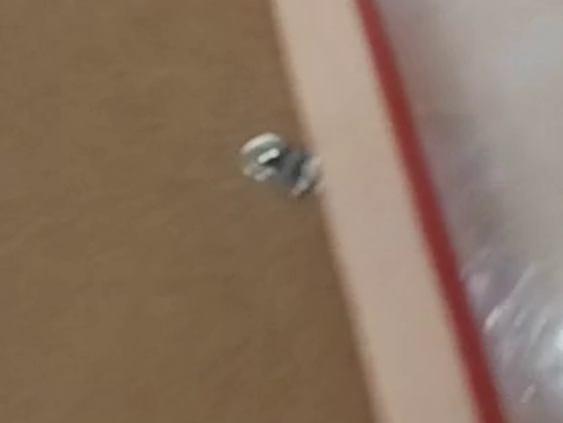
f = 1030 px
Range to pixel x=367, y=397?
182 mm.
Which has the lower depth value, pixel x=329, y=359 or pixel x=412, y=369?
Pixel x=412, y=369.
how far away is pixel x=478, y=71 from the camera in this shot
197 mm.
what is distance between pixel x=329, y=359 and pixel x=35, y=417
66 mm.
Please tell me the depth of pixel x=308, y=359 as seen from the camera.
189 mm.
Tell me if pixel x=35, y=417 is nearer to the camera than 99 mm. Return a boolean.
False
